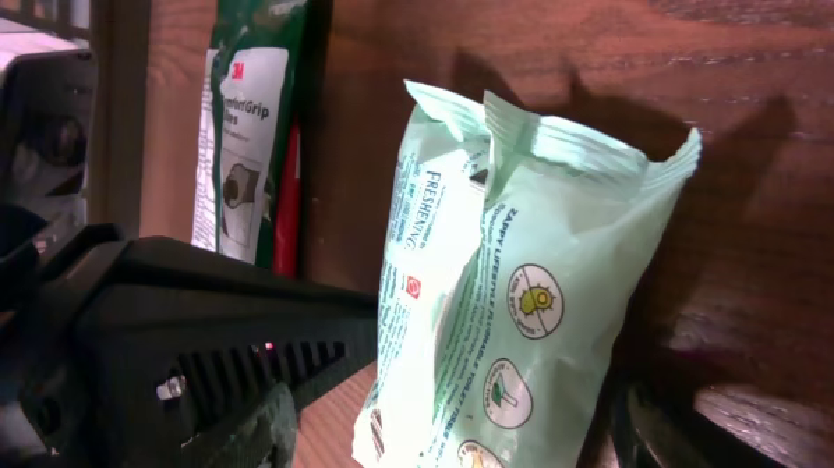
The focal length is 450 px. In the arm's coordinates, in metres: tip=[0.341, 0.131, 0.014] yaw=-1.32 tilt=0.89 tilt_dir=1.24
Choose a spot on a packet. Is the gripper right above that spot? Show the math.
Packet: at (506, 290)
Going straight down, the gripper lands at: (446, 412)
Offset right in the picture ≈ 0.015 m
Offset up in the picture ≈ 0.027 m
Picture right, in the arm's axes = (cos(yaw), sin(yaw)) = (cos(-1.32), sin(-1.32)) = (0.248, -0.969)
Picture up, in the arm's axes = (-sin(yaw), cos(yaw)) = (0.969, 0.248)
Move = offset right · picture right + offset up · picture up = 0.015 · (0.248, -0.969) + 0.027 · (0.969, 0.248) = (0.030, -0.008) m
Target = tip + move = (0.341, 0.131) + (0.030, -0.008) = (0.371, 0.123) m
Distance to move = √(0.030² + (-0.008)²) = 0.031 m
Lined up (within 0.02 m)? 0.031 ≥ 0.02, so no
